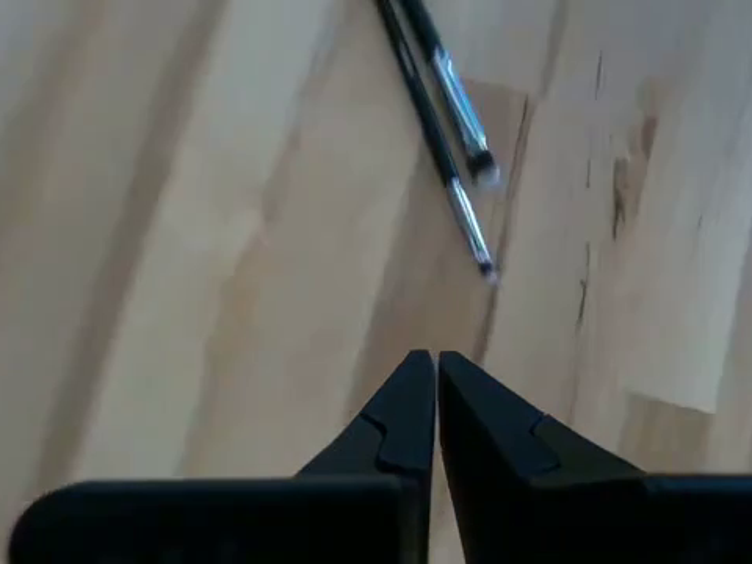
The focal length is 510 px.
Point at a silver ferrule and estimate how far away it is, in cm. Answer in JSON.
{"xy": [469, 124], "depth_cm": 19.6}
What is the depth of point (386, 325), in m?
0.19
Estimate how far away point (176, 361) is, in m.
0.18
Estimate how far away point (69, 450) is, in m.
0.18
